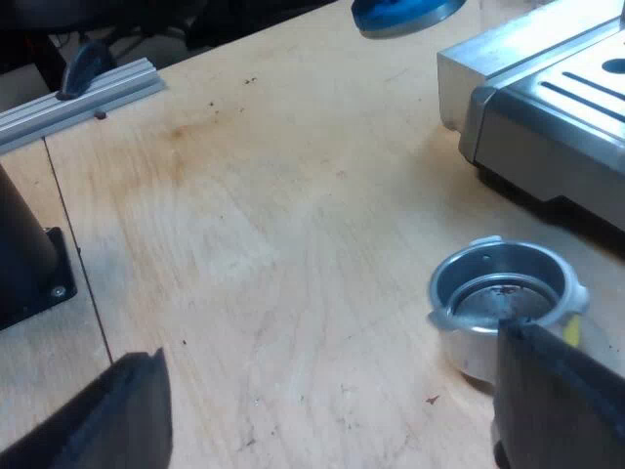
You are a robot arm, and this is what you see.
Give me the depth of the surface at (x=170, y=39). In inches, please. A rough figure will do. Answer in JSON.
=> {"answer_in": 103}
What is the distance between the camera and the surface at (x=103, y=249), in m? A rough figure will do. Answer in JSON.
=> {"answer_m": 0.40}
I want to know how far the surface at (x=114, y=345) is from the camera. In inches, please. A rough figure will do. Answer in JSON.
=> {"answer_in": 13}
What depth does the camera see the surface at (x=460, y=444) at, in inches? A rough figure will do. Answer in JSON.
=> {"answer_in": 10}
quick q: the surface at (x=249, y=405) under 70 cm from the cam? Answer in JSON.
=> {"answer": true}
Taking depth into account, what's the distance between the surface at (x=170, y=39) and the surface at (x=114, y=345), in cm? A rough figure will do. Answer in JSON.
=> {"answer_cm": 253}
